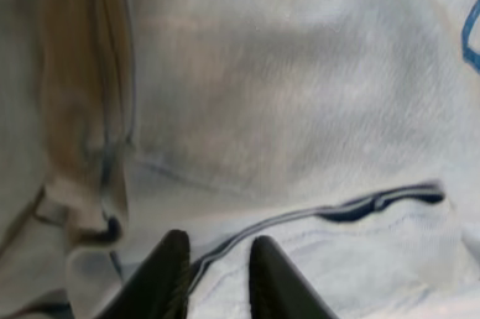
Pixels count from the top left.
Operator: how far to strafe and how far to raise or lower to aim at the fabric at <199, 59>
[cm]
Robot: left 0.6, then up 3.2
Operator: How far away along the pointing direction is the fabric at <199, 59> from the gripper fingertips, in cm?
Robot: 4.5
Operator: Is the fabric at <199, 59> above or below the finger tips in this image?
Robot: above
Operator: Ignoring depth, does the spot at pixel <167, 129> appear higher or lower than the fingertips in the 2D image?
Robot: higher
